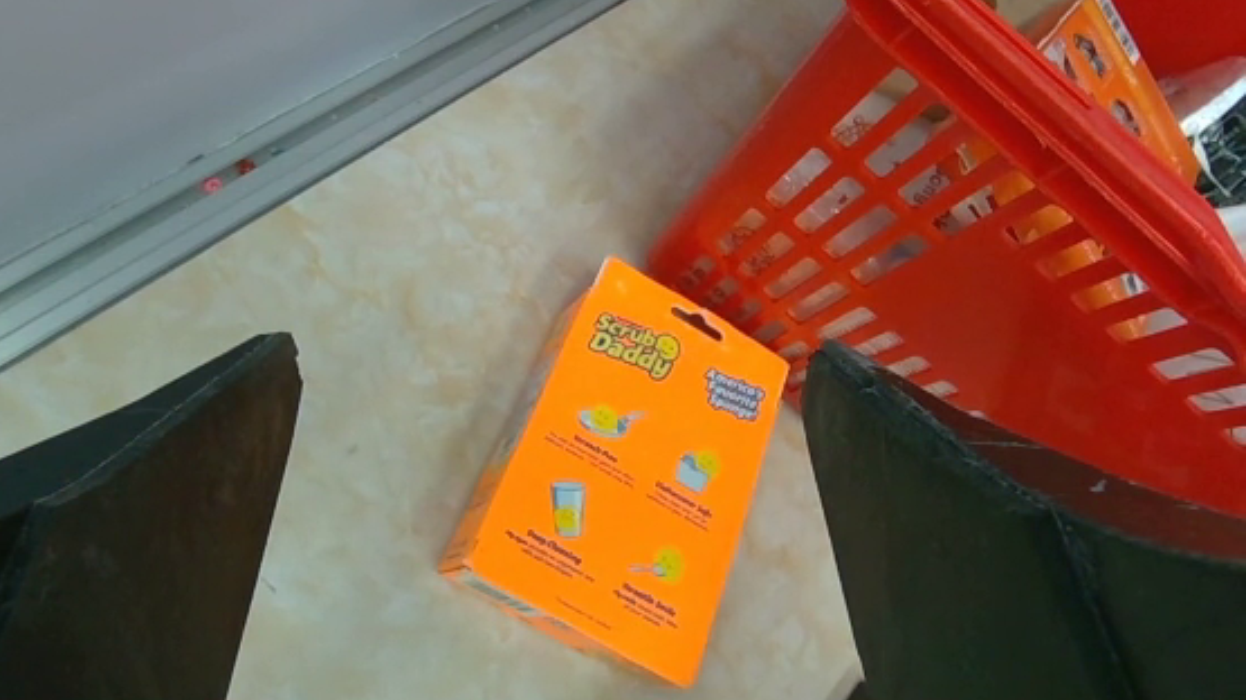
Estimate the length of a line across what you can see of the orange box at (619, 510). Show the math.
True size ≈ 15.3 cm
Opposite edges: (558, 636), (715, 318)
Size in pixels = √((715 − 558)² + (636 − 318)²) = 355 px
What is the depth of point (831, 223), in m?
0.33
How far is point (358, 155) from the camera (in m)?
0.42
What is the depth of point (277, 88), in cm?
44.4
